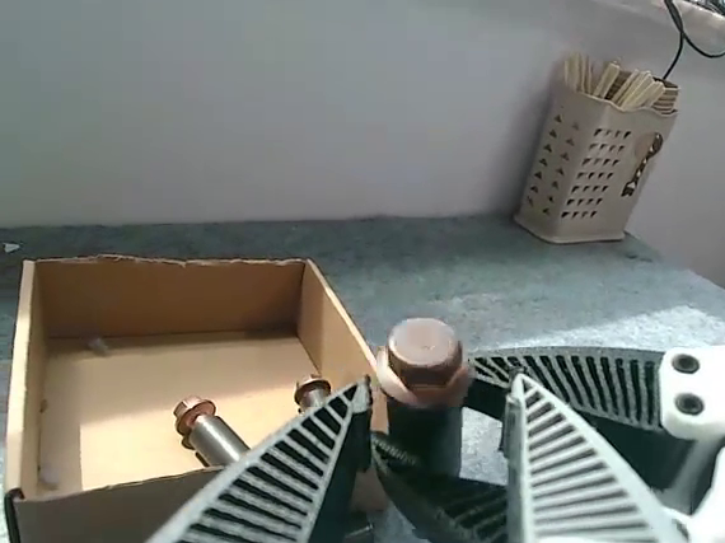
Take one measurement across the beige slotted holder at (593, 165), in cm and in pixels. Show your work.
Physical size ≈ 12.3 cm
Edge pixels: (539, 140), (648, 175)
Size in the image = √((648 − 539)² + (175 − 140)²) = 114 px
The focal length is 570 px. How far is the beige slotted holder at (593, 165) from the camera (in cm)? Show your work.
Depth = focal length × physical size / size in the image = 570 × 12.3 / 114 = 61.5 cm
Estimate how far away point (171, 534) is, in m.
0.079
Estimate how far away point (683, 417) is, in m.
0.116
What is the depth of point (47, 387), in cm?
29.1
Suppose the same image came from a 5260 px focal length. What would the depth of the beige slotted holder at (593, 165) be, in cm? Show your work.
Depth = focal length × physical size / size in the image = 5260 × 12.3 / 114 = 567.5 cm
